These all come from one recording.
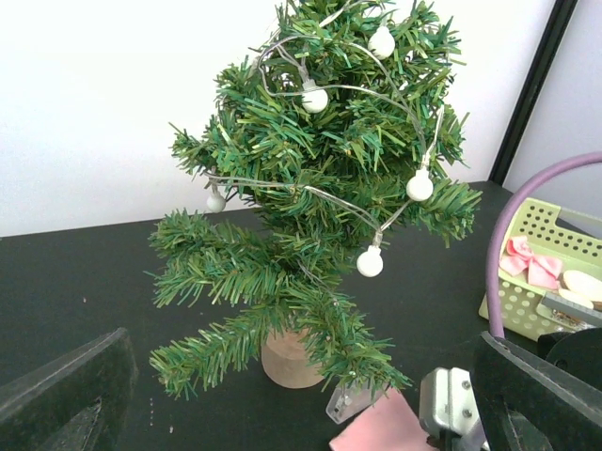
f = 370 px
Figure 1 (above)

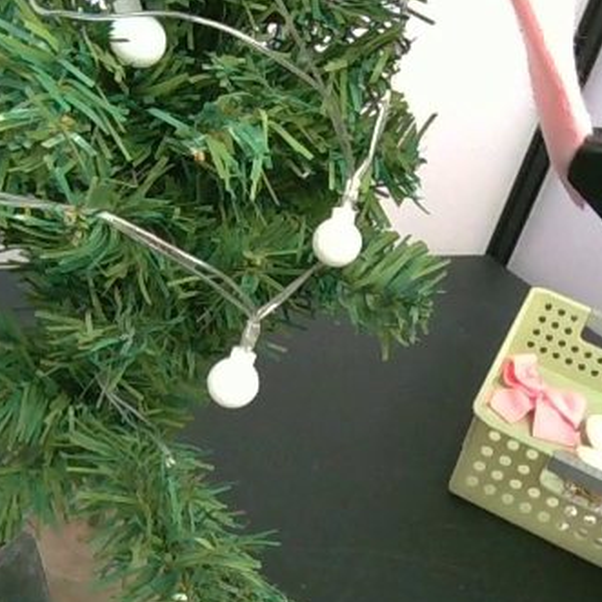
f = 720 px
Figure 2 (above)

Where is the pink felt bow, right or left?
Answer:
right
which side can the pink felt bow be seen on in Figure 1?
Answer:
right
